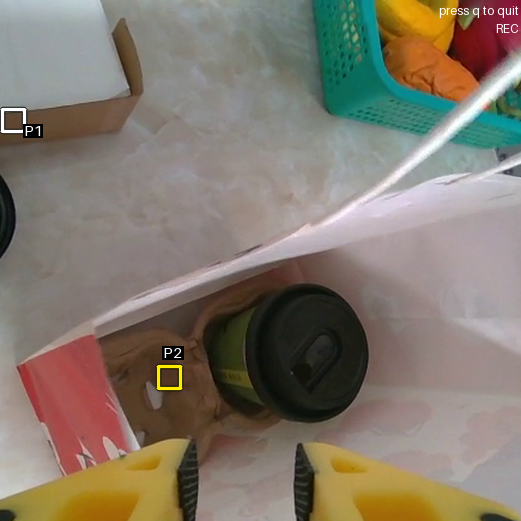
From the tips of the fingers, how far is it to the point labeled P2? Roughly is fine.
approx. 25 centimeters
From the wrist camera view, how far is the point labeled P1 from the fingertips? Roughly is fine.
approx. 29 centimeters
